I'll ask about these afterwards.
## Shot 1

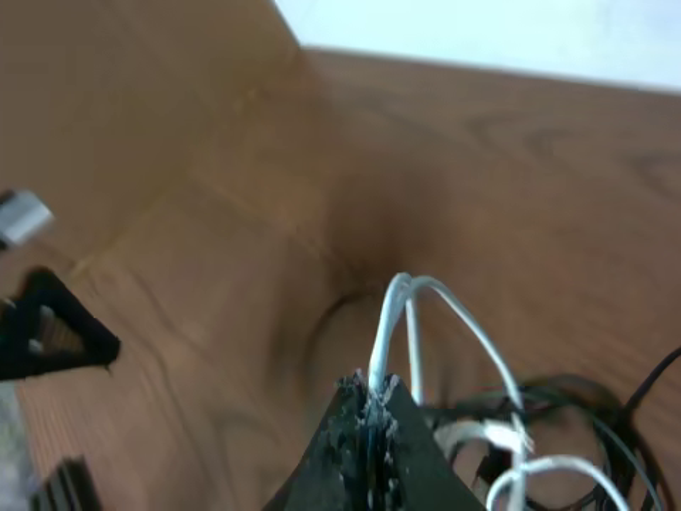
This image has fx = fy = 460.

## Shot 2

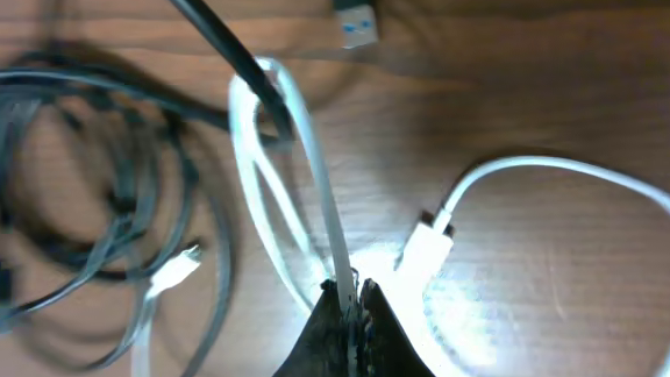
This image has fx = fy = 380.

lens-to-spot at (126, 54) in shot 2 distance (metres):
0.165
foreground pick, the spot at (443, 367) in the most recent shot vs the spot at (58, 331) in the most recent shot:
spot at (443, 367) in the most recent shot
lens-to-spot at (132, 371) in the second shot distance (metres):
0.197
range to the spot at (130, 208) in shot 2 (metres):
0.179
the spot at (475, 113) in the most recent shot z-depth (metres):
0.129
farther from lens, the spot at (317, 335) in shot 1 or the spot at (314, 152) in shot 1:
spot at (314, 152) in shot 1
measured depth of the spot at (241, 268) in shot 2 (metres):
0.167
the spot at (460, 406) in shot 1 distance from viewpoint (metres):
0.398
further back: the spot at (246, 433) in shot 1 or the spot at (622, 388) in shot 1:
spot at (246, 433) in shot 1
